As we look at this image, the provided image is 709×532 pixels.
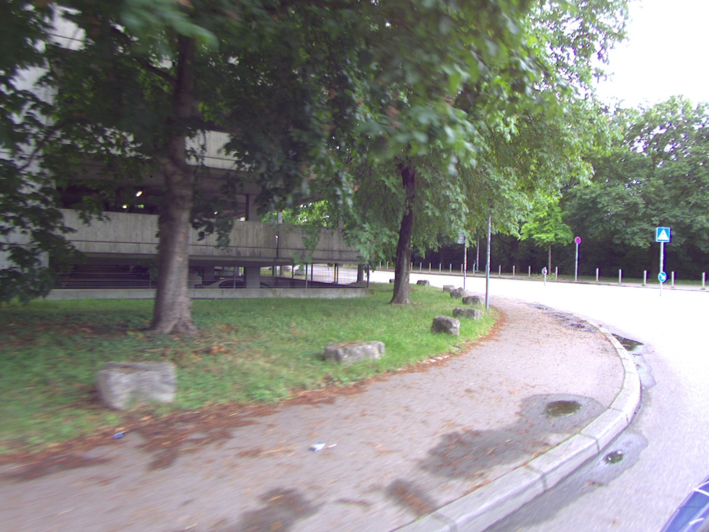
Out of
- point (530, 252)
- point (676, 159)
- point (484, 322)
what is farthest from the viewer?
point (530, 252)

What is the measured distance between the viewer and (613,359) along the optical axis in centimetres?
3270

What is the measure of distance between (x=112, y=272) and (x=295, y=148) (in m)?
10.6

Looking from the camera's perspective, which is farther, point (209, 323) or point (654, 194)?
point (654, 194)

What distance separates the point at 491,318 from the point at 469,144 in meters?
7.79

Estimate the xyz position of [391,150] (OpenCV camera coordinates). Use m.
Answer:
(0.26, -0.79, 3.32)

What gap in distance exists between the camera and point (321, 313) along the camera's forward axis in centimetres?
991

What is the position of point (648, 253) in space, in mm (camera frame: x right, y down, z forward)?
(24861, -1067, 40842)

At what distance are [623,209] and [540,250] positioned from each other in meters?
18.2

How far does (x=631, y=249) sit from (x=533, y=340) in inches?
1524

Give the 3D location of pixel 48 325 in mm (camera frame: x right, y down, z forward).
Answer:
(-4717, 885, 7017)

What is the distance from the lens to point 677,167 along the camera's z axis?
101ft

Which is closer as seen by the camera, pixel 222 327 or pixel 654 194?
pixel 222 327

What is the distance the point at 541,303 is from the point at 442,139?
15.0 meters

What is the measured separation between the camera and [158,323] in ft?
21.5

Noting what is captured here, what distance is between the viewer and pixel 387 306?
11928 millimetres

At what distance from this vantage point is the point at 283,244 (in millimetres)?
16649

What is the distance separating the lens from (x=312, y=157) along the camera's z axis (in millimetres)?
5558

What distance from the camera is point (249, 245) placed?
16005mm

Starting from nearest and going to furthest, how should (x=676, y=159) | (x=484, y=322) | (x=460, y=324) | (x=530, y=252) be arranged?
(x=460, y=324), (x=484, y=322), (x=676, y=159), (x=530, y=252)

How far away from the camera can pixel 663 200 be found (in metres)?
31.2

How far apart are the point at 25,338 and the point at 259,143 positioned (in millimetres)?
4289

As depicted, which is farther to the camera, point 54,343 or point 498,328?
point 498,328
